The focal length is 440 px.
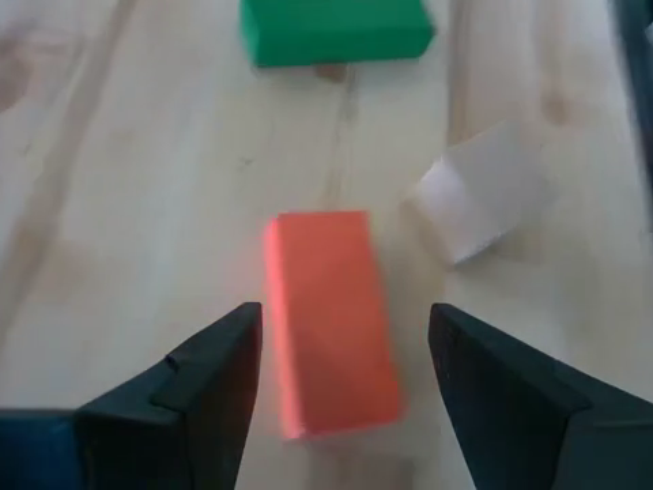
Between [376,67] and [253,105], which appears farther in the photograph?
[376,67]

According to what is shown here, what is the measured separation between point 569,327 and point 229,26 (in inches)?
6.73

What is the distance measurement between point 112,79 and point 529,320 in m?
0.17

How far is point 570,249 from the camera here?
0.568 ft

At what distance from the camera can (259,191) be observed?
148 millimetres

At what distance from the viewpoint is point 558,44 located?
0.723 ft

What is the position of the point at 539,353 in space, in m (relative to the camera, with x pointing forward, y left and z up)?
(0.080, -0.038, -0.020)

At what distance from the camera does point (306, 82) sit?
17.1 centimetres

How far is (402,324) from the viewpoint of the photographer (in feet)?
0.47

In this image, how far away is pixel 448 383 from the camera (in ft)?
0.32

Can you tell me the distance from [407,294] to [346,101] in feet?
0.26

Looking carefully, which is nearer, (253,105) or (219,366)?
(219,366)

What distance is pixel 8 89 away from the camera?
0.14m

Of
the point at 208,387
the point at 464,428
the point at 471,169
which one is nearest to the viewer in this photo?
the point at 208,387

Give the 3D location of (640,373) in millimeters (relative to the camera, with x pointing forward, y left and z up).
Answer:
(161, -113, -47)

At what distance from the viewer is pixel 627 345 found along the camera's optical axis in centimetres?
16.4

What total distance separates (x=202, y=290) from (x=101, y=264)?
30 millimetres

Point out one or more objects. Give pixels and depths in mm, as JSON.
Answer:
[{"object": "pale wooden cube", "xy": [478, 207], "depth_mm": 140}, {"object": "red bar", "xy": [331, 323], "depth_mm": 119}]
